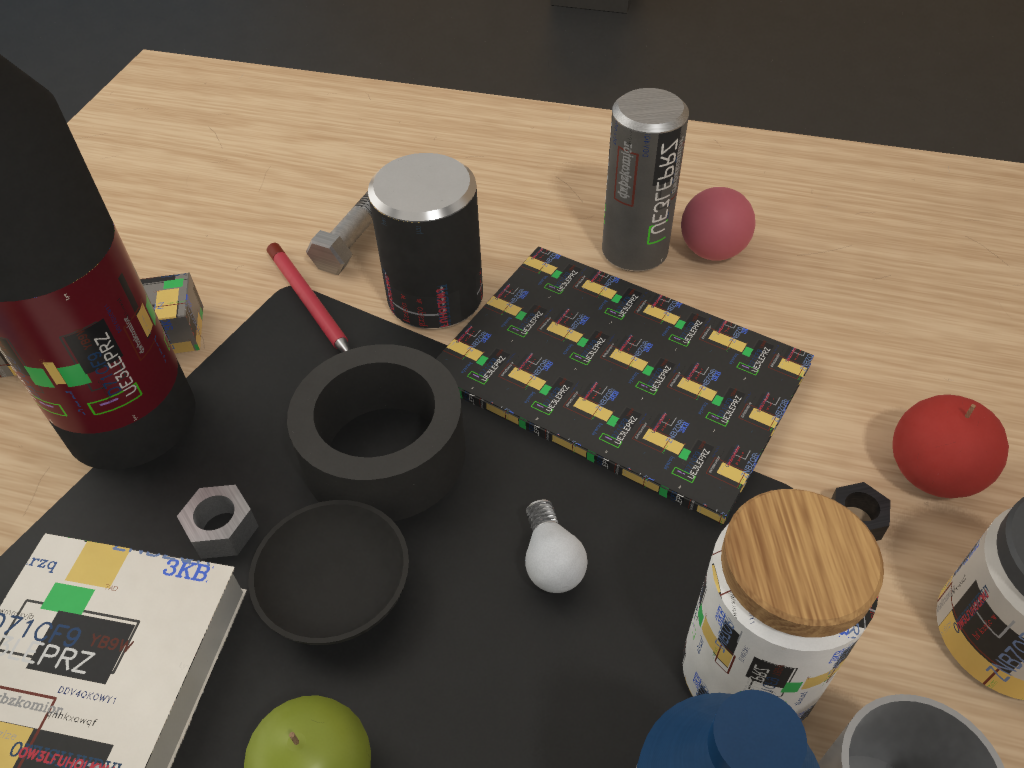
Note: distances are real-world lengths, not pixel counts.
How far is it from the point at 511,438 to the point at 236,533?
0.606 feet

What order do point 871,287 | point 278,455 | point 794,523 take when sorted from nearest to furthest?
point 794,523 < point 278,455 < point 871,287

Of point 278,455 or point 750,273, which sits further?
point 750,273

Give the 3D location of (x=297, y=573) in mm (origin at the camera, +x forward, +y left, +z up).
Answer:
(523, 128, -113)

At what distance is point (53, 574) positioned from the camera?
1.638 ft

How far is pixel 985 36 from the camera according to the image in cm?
221.0

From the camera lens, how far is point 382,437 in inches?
23.36

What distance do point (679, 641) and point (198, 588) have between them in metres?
0.272

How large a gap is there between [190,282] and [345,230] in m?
0.125

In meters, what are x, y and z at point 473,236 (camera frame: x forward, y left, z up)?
(0.614, 0.027, 0.103)

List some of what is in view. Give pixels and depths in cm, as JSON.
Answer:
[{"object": "bowl", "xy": [329, 572], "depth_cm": 52.4}, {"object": "ball", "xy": [718, 223], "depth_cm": 65.9}]

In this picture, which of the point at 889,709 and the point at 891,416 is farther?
the point at 891,416

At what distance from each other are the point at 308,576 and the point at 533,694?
0.494ft

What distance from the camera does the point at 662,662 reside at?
1.601 feet

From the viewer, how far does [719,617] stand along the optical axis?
1.309 feet

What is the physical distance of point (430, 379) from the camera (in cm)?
56.2

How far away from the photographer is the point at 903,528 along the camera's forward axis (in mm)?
540

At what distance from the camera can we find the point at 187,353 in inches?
25.51
